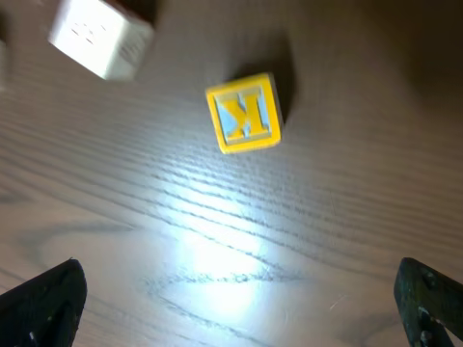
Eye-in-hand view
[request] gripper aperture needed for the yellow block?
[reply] 1.2 inches
